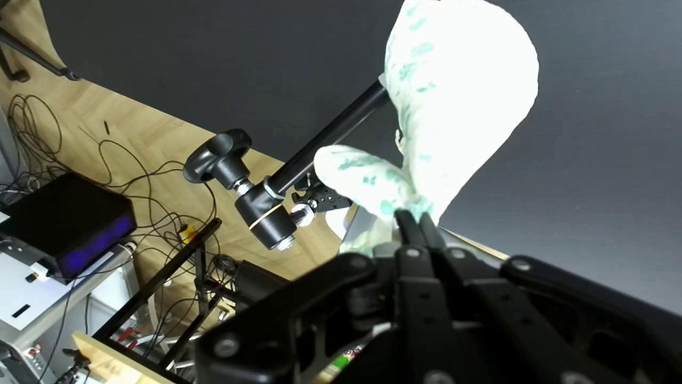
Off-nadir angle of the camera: 43°
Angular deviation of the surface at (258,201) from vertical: 54°
